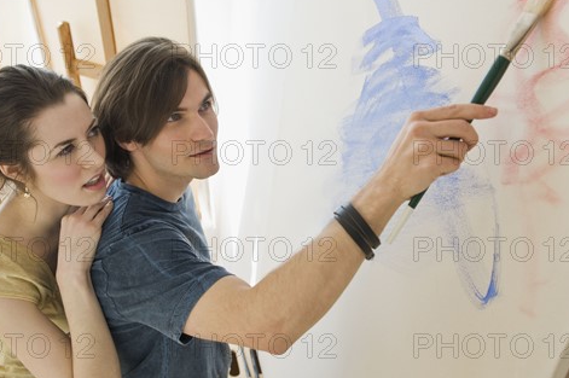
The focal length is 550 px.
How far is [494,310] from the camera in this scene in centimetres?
61

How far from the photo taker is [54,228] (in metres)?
1.17

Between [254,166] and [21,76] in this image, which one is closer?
[21,76]

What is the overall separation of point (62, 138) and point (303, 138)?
1.59ft

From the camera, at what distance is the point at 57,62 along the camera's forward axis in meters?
2.55

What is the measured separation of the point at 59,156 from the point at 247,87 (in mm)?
1022

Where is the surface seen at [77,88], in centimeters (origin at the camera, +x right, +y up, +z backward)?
(-41, 20, -109)

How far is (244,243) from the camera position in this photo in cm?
192

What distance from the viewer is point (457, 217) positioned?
0.69 metres

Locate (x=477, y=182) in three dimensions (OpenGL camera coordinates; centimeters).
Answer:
(23, 1, -65)

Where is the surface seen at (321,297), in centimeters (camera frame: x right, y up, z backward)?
(5, -14, -70)

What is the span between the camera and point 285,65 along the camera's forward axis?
4.49 feet

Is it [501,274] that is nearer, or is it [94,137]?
[501,274]

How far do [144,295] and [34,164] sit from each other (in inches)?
15.3

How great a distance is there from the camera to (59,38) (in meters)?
2.25

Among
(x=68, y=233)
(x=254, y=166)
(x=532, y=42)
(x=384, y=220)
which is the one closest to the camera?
(x=532, y=42)

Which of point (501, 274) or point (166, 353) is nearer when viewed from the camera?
point (501, 274)

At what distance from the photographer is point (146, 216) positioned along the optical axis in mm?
937

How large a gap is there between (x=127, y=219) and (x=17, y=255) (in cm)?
28

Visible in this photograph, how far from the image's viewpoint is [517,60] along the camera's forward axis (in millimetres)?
581

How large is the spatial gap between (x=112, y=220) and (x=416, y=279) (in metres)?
0.53

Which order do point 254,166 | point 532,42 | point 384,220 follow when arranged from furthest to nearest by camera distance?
point 254,166 → point 384,220 → point 532,42

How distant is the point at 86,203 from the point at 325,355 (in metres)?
0.56
